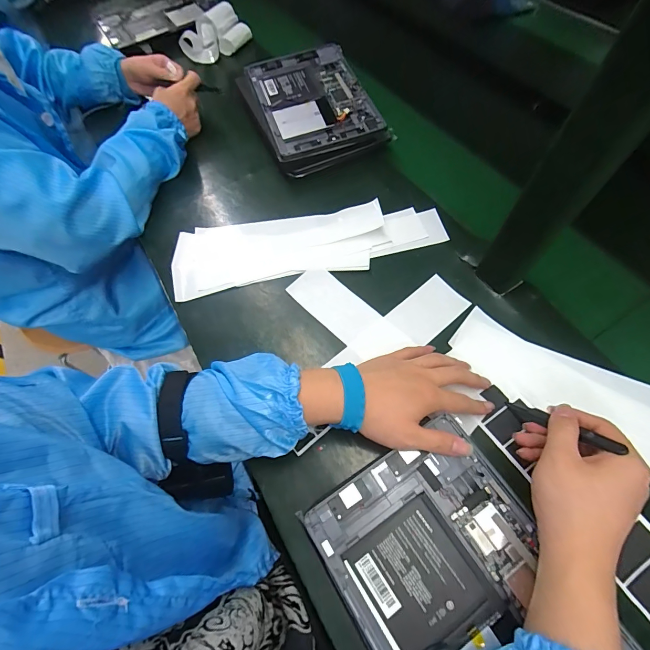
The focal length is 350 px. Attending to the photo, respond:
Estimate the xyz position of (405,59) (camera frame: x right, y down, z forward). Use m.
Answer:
(0.232, -0.768, 1.000)

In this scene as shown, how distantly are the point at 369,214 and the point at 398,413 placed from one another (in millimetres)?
292

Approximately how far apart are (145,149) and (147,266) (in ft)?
0.912

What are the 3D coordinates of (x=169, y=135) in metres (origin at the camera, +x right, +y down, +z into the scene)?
(-0.243, -0.297, 0.541)

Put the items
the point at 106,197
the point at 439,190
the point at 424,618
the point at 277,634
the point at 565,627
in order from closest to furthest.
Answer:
the point at 565,627 < the point at 424,618 < the point at 277,634 < the point at 106,197 < the point at 439,190

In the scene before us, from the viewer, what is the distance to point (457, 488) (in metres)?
0.311

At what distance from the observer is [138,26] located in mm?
800

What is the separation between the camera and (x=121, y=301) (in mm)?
702

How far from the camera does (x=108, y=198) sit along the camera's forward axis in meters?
0.476

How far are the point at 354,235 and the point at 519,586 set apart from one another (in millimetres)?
404

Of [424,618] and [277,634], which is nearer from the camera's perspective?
[424,618]

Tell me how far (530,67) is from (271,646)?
1255 mm

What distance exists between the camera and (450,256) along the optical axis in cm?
45.3

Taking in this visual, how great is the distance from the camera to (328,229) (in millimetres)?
488

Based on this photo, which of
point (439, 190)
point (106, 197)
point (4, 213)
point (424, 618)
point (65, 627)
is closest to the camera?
point (65, 627)

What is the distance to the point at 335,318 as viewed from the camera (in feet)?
1.391

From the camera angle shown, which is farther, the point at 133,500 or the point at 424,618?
the point at 424,618

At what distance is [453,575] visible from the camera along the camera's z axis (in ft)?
0.928

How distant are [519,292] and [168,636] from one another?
463 millimetres

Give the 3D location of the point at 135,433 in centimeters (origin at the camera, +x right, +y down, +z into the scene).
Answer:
(-16.2, 9.3, 29.6)

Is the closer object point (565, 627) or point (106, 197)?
point (565, 627)

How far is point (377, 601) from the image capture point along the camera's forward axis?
27.7 cm

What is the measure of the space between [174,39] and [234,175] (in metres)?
0.449
